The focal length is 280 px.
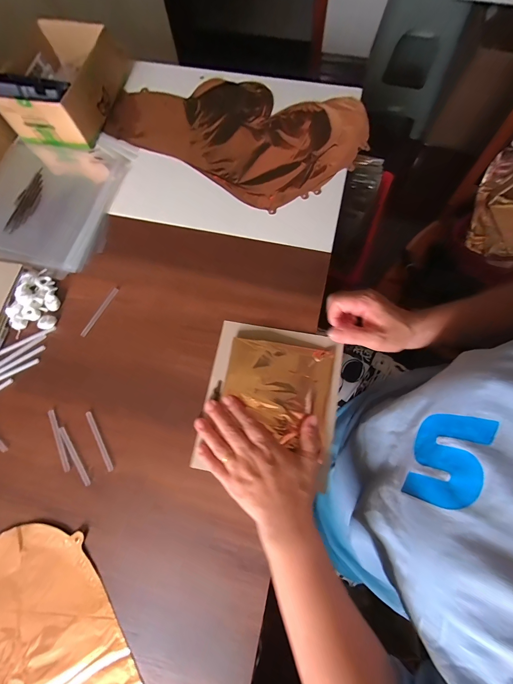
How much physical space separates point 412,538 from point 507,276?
0.85 meters

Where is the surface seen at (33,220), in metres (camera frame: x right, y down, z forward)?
(-0.347, -0.187, 0.448)

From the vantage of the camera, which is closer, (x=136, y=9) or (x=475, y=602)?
(x=475, y=602)

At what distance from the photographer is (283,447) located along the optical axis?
0.31 m

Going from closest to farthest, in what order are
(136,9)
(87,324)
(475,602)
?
1. (475,602)
2. (87,324)
3. (136,9)

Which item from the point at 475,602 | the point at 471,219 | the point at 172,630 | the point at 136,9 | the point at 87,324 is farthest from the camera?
the point at 136,9

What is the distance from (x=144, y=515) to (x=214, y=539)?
0.09 meters

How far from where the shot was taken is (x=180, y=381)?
36.8 centimetres

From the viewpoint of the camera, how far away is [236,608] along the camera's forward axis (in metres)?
0.29

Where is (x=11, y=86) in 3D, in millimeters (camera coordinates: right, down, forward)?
(-350, -362, 422)

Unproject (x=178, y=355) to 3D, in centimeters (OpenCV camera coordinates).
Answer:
(-10.6, 2.0, 37.4)

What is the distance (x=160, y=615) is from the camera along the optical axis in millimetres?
285

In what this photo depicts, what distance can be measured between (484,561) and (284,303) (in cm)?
31.3

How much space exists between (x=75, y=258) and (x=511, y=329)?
23.50 inches

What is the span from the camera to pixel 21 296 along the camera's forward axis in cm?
39.7

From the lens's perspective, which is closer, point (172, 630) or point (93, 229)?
point (172, 630)

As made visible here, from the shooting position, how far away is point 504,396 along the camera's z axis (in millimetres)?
208

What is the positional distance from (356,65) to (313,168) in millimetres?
1929

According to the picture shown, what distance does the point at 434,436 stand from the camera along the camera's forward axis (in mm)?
238

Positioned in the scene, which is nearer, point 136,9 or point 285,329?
point 285,329

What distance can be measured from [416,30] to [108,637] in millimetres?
2382

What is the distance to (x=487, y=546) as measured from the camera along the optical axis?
6.95 inches

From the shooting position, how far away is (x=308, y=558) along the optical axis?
0.810 feet
